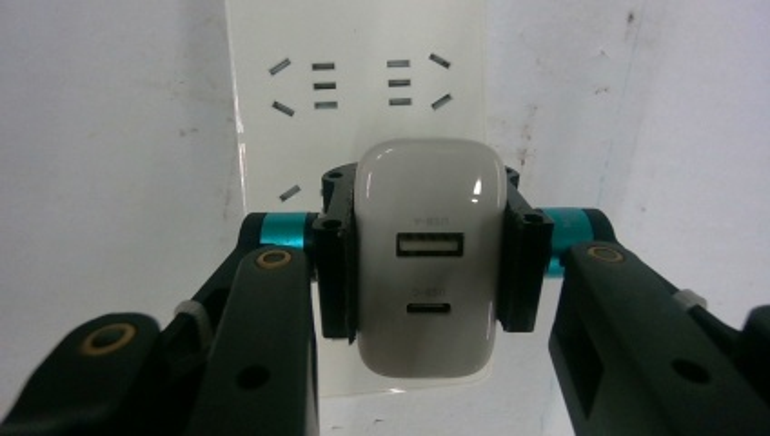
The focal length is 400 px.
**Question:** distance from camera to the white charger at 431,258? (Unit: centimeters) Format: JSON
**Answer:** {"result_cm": 9.4}

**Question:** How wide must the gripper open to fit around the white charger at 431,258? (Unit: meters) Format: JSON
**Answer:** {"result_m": 0.033}

